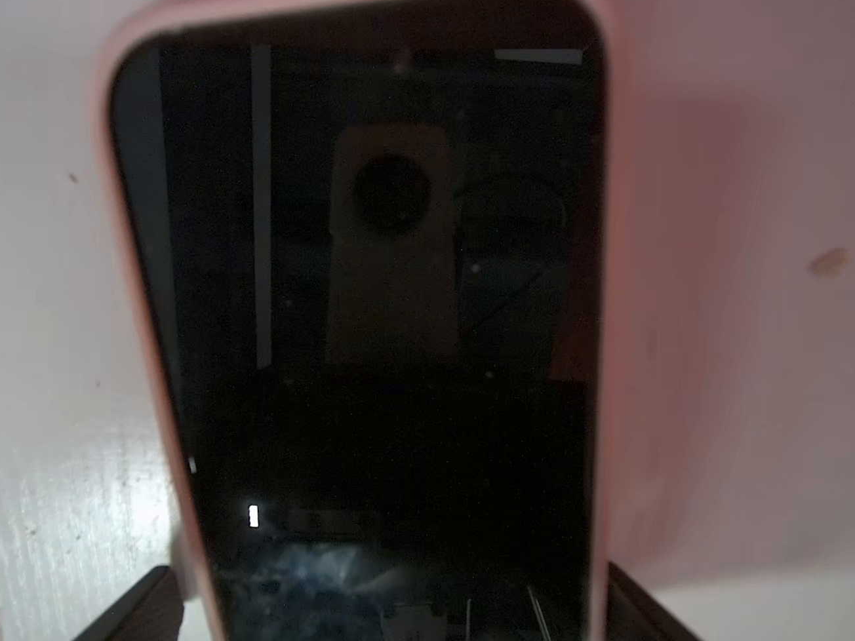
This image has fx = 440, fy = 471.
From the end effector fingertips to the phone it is 9.0cm.
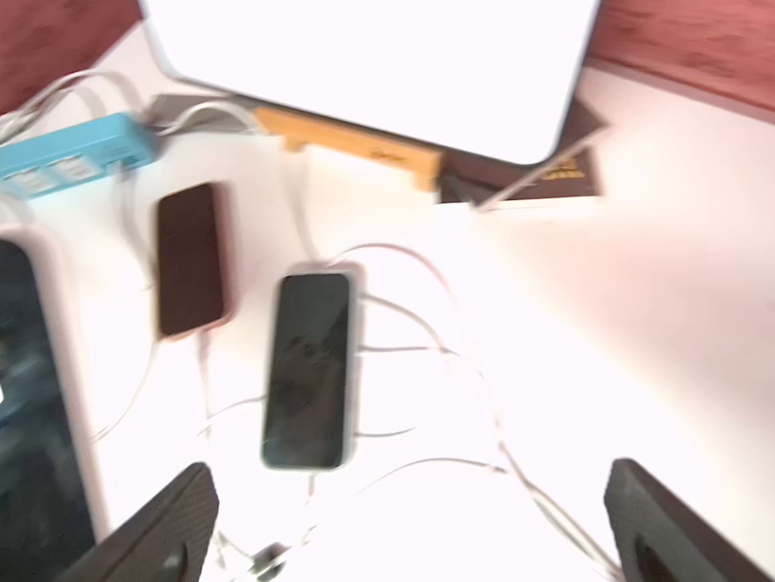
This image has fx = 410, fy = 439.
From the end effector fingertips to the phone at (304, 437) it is 25.6cm.
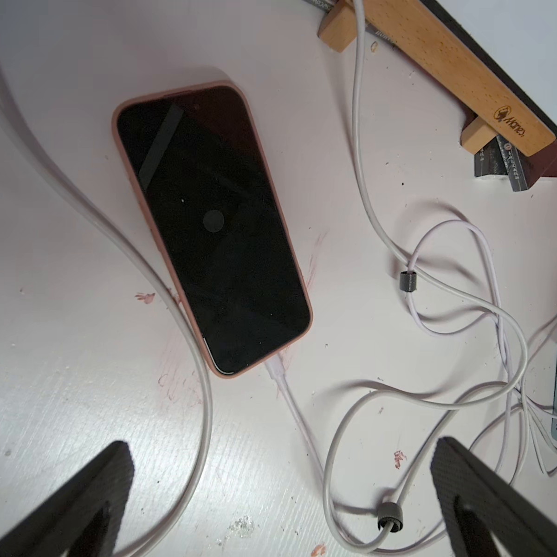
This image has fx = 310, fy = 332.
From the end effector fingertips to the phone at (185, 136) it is 15.1cm.
